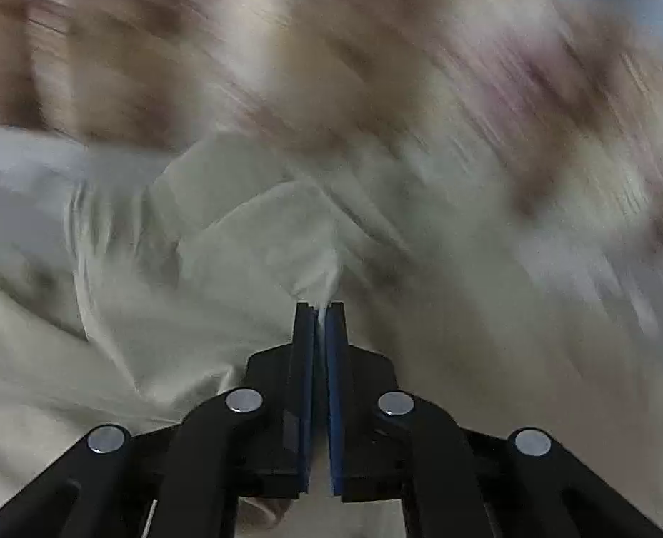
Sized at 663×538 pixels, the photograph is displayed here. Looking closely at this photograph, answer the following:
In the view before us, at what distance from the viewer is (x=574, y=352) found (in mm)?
284

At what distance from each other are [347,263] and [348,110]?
8.32 inches

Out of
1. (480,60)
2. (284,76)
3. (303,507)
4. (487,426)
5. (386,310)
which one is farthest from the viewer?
(480,60)

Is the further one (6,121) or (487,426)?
(6,121)

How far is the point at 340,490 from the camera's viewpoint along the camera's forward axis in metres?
0.069

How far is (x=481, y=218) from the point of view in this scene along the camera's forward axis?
1.112 ft

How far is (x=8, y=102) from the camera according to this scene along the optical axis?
403 millimetres

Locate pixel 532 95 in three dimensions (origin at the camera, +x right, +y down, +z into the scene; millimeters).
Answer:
(206, -169, 388)

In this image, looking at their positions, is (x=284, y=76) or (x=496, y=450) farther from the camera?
(x=284, y=76)

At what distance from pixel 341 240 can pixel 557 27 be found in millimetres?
291

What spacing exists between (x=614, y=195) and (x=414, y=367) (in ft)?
1.361

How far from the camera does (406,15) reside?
1.302 ft

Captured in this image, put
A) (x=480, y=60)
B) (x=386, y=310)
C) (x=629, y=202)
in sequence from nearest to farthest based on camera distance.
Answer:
1. (x=386, y=310)
2. (x=480, y=60)
3. (x=629, y=202)

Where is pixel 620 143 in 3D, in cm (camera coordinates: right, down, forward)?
(36.9, -14.5, 45.7)

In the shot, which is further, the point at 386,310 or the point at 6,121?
the point at 6,121

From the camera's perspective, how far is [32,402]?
0.739ft

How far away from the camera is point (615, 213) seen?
0.502 m

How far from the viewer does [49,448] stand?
211 millimetres

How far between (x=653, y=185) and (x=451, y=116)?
0.287m

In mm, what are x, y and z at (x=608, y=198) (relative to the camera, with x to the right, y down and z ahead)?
(370, -81, 501)

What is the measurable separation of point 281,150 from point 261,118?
0.138 ft

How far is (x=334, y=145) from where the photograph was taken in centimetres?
46.5

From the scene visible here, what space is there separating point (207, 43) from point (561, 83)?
0.368 metres
